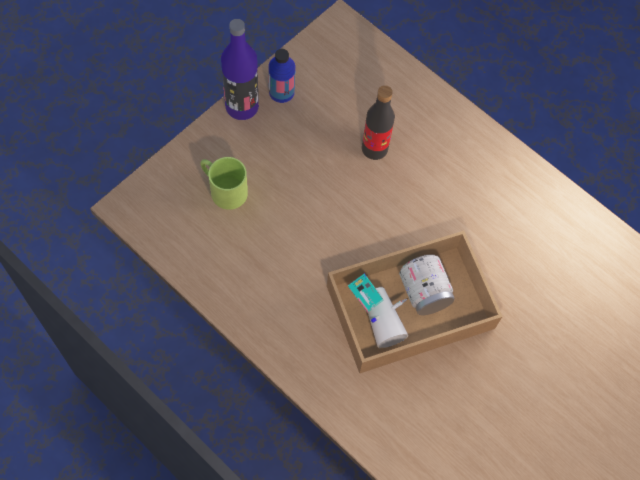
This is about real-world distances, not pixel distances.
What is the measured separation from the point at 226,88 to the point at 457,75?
126.3 cm

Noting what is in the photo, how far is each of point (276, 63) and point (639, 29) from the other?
167.7 cm

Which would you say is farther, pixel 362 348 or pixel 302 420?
pixel 302 420

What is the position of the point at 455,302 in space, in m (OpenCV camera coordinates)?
(0.283, 0.131, 2.041)

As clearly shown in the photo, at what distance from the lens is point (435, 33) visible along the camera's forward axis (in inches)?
127.57

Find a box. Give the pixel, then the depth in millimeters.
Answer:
(365,293), 1950 millimeters

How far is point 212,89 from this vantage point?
3.117 meters

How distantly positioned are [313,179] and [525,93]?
1261mm

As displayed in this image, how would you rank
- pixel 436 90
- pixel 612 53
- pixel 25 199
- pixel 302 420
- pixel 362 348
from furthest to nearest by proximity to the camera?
pixel 612 53, pixel 25 199, pixel 302 420, pixel 436 90, pixel 362 348

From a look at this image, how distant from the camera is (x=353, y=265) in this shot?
198.8 centimetres

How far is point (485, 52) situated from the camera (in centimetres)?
321.7

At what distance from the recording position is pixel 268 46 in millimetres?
3193

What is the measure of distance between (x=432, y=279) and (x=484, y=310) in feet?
0.499

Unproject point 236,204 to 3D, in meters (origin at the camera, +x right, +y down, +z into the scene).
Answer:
(-0.179, -0.076, 2.098)

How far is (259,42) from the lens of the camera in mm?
3198

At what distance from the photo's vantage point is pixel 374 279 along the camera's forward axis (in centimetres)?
205.5

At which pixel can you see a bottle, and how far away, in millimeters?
(240, 74), 2039 millimeters

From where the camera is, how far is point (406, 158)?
2181 millimetres
